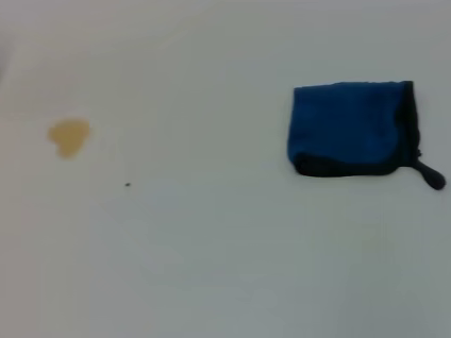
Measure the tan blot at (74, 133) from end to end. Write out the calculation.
Actual size ≈ 3.6 cm
Edge pixels: (57, 145), (88, 125)
Apparent size = sqrt((88 - 57)^2 + (145 - 125)^2) = 37 px
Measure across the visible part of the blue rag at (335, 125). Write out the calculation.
Actual size ≈ 12.4 cm
Edge pixels: (291, 121), (419, 135)
Apparent size = sqrt((419 - 291)^2 + (135 - 121)^2) = 129 px
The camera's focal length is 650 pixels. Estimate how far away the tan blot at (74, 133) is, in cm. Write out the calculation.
Distance from the camera = focal length * actual size / apparent size = 650 * 3.6 / 37 = 63.2 cm
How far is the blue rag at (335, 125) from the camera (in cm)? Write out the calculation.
Distance from the camera = focal length * actual size / apparent size = 650 * 12.4 / 129 = 62.5 cm
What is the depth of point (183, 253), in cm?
55.4
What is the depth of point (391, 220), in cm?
57.6
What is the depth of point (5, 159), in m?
0.61
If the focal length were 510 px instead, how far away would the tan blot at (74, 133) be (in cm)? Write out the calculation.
Distance from the camera = focal length * actual size / apparent size = 510 * 3.6 / 37 = 49.6 cm
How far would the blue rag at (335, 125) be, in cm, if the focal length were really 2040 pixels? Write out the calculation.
Distance from the camera = focal length * actual size / apparent size = 2040 * 12.4 / 129 = 196.1 cm
